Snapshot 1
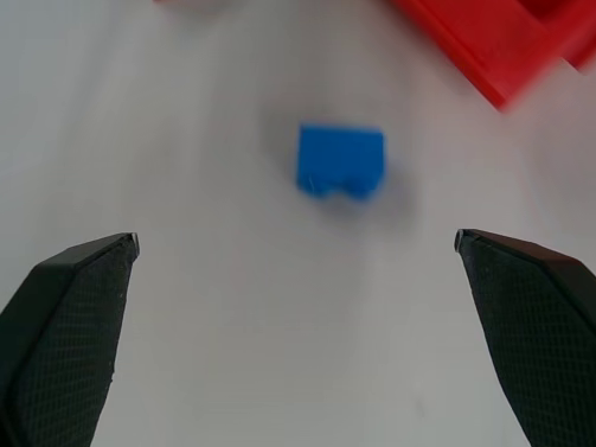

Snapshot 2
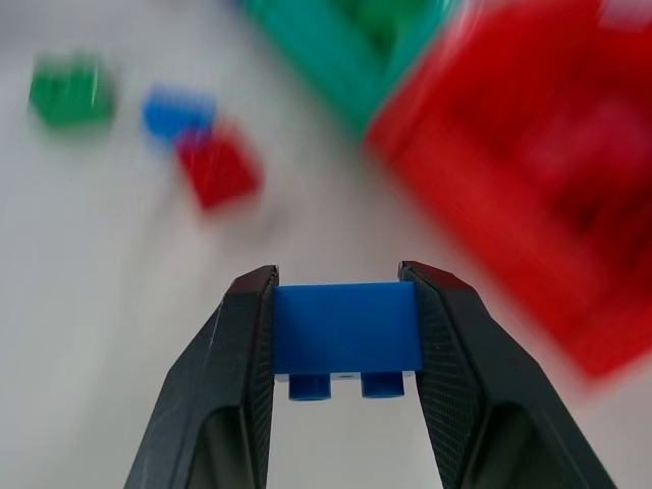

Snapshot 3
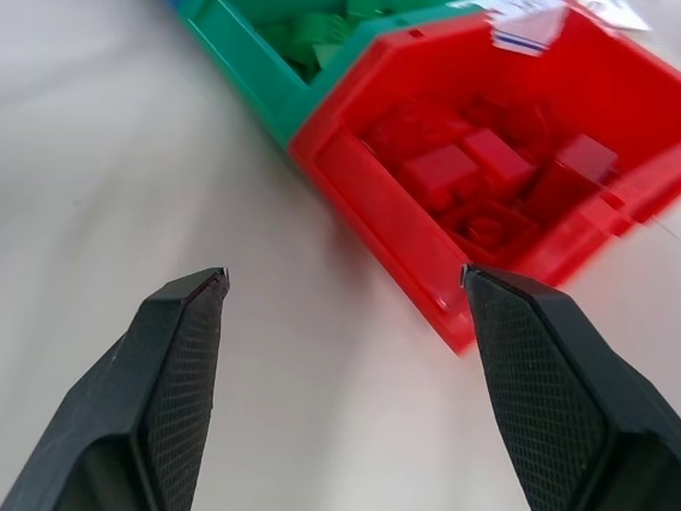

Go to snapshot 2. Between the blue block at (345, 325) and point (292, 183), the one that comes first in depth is the blue block at (345, 325).
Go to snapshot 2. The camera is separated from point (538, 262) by 12.9cm.
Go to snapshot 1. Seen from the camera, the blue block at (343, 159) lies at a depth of 16.7cm.
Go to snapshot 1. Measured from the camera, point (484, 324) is 9.6cm away.
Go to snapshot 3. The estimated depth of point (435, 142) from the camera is 21.9cm.
